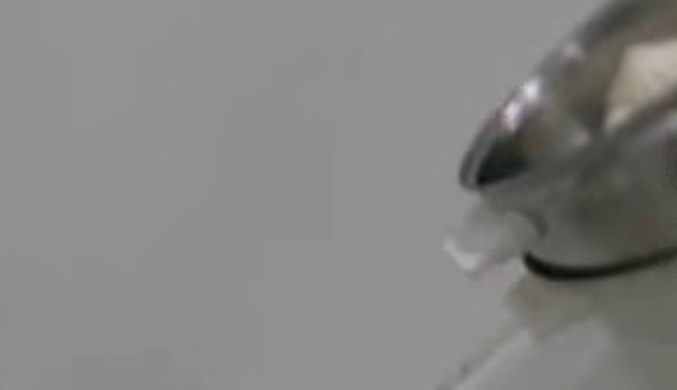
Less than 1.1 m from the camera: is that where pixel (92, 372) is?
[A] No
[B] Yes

[B]

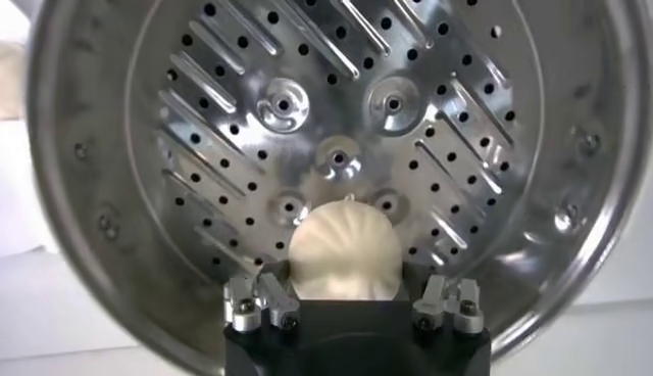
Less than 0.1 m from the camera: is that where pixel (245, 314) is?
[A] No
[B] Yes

[A]

